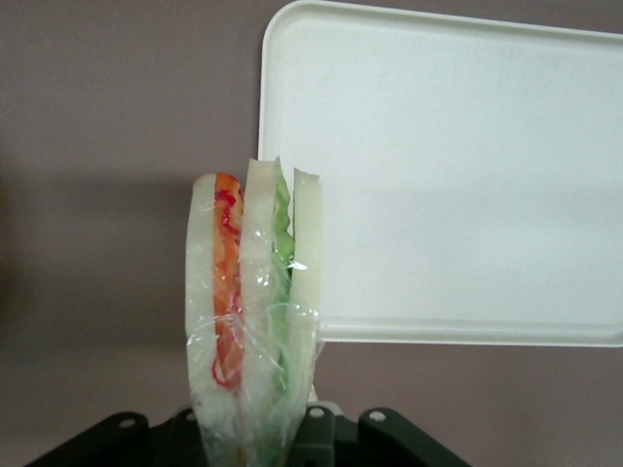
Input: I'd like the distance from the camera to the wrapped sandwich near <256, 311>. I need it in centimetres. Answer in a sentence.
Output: The range from the camera to the wrapped sandwich near <256, 311> is 12.7 cm.
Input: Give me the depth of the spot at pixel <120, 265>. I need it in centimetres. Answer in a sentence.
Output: The range from the camera to the spot at pixel <120, 265> is 31.4 cm.
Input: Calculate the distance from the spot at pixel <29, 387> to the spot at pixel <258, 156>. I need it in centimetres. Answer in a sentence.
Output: Taking depth into account, the spot at pixel <29, 387> and the spot at pixel <258, 156> are 29.0 cm apart.
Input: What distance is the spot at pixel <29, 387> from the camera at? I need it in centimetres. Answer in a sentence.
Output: The spot at pixel <29, 387> has a depth from the camera of 33.5 cm.
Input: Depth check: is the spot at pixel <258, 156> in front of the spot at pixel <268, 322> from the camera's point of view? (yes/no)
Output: no
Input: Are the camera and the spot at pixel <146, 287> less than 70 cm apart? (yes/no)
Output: yes
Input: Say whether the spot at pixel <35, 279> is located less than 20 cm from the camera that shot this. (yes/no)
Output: no
